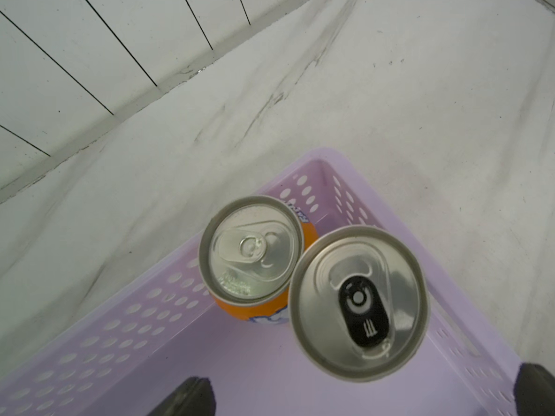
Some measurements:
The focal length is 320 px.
depth at point x=3, y=292: 33.1 centimeters
point x=535, y=26 ↔ point x=545, y=206 distance: 19.4 centimeters
orange Fanta can in frame: yes
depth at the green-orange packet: green-orange packet not found
